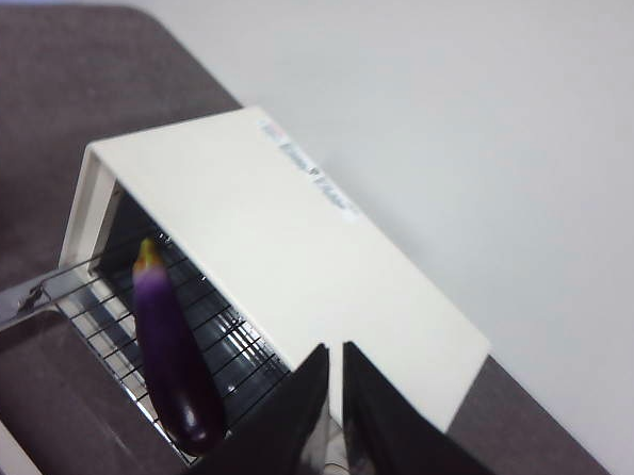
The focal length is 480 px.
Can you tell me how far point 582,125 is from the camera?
23.24 inches

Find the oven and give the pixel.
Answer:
(272,223)

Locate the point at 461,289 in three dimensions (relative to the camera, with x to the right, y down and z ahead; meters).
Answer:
(0.236, 0.084, 0.774)

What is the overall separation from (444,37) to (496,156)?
0.175m

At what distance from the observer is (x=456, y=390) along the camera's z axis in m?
0.415

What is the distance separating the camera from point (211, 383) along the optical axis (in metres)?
0.424

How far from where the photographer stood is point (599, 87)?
0.566 m

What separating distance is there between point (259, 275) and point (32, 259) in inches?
11.50

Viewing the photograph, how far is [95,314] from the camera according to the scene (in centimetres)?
50.6

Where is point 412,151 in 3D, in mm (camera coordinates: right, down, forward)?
(148, -132, 737)

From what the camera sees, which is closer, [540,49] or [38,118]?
[540,49]

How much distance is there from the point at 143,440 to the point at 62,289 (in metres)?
0.182

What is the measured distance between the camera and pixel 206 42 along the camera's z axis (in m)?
0.899

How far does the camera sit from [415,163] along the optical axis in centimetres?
74.2

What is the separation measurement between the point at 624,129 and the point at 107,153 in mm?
567

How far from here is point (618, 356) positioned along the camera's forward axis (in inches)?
26.51

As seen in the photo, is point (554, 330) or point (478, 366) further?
point (554, 330)

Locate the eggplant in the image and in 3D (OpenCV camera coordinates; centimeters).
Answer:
(174, 361), at (-12.0, 10.5, 41.0)
